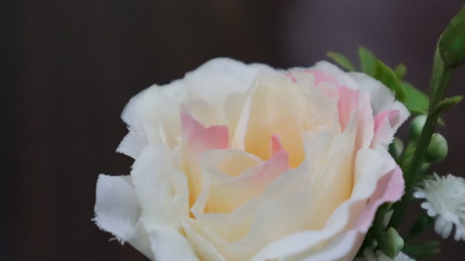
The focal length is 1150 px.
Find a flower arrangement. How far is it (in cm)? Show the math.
Location: (293, 189)
Edges: (94, 219), (462, 180)
Span in pixels = sqrt((462 - 94)**2 + (219 - 180)**2) = 370 px
Actual span ~ 8.9 cm
Distance from the camera = focal length * actual span / span in pixels = 1150 * 8.9 / 370 = 27.7 cm
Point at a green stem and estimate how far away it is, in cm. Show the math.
Location: (424, 137)
Edges: (397, 229), (438, 54)
Span in pixels = sqrt((438 - 397)**2 + (229 - 54)**2) = 180 px
Actual span ~ 4.4 cm
Distance from the camera = focal length * actual span / span in pixels = 1150 * 4.4 / 180 = 28.1 cm
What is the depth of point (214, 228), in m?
0.263
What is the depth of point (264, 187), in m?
0.265
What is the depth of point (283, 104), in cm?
28.4
